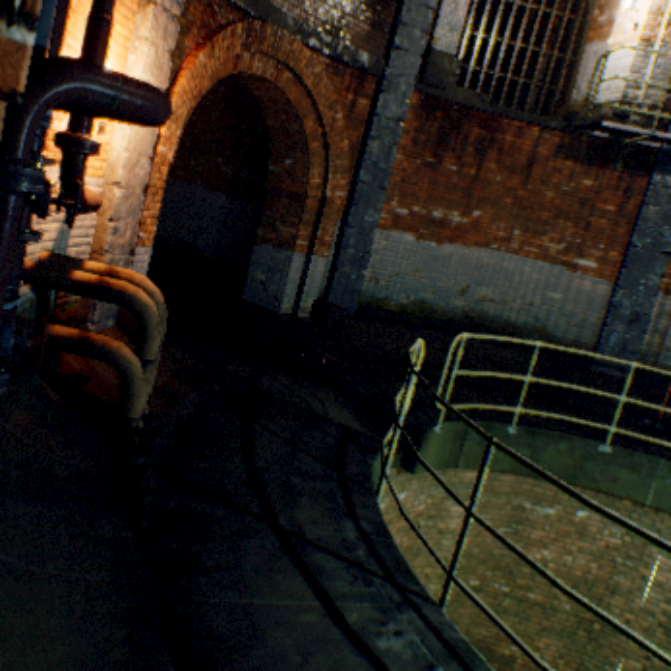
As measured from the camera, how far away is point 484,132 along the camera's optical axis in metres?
11.8

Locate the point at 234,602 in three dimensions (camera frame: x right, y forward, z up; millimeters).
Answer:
(-643, 3871, -1585)

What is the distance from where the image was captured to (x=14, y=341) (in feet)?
11.0

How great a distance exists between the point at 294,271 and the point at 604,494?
5.70 meters

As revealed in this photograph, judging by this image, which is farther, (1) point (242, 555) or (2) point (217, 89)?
(2) point (217, 89)

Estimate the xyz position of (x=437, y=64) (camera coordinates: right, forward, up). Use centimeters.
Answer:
(171, 1079, 474)

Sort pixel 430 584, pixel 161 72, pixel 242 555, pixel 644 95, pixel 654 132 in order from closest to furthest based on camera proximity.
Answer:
1. pixel 242 555
2. pixel 161 72
3. pixel 430 584
4. pixel 654 132
5. pixel 644 95

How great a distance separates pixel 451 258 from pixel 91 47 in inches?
354

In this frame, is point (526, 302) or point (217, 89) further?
point (526, 302)

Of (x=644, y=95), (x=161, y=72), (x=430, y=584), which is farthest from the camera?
(x=644, y=95)

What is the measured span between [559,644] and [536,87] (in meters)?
12.4

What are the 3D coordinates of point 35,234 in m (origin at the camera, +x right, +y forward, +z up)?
(-1.95, 3.70, 0.65)

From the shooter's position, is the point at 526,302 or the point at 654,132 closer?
the point at 654,132

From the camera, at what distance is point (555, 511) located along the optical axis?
33.9 feet

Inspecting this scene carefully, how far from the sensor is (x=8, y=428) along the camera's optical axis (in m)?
4.24

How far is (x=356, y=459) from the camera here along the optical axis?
6554 millimetres

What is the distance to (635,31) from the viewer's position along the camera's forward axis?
12.0m

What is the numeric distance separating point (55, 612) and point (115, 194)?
4.32 meters

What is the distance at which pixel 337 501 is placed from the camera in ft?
18.2

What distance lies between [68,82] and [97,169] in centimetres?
361

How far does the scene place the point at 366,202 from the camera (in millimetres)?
10921

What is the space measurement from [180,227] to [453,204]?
5525 millimetres

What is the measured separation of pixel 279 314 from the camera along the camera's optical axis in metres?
10.7
